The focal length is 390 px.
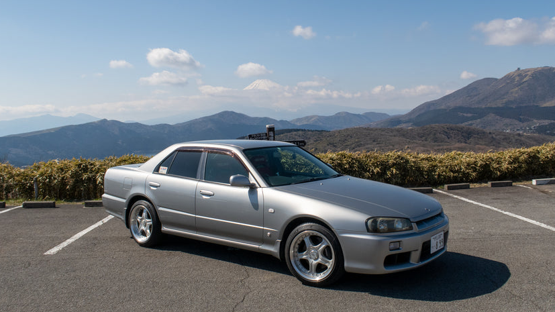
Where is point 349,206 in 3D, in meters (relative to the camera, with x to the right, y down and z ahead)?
(0.71, 0.50, 3.79)

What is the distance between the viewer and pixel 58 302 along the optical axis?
3.69 m

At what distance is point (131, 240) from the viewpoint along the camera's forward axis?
583 centimetres

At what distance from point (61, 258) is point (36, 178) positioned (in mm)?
5881

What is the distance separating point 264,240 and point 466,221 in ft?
13.5

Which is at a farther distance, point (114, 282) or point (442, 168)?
point (442, 168)

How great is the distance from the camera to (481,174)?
37.0ft

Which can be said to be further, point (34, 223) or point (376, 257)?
point (34, 223)

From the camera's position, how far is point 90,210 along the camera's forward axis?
335 inches

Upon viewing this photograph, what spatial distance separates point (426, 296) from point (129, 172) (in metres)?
4.20

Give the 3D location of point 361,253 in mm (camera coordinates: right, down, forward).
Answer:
(779, 902, 3620)

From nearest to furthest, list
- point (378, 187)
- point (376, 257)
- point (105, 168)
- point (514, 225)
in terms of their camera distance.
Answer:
point (376, 257), point (378, 187), point (514, 225), point (105, 168)

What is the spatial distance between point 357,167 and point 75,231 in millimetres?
7119

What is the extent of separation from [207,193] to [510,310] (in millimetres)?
3256

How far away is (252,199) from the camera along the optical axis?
4.31 metres

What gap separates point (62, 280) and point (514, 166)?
11.7 m

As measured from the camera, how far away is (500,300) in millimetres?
3419

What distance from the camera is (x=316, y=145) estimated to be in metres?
44.7

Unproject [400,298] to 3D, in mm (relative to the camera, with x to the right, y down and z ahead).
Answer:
(1118, 1294, 3544)

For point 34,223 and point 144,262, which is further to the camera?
point 34,223

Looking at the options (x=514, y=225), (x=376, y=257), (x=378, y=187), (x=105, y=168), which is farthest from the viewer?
(x=105, y=168)

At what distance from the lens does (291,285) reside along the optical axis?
3941 mm

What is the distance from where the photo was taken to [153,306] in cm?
354
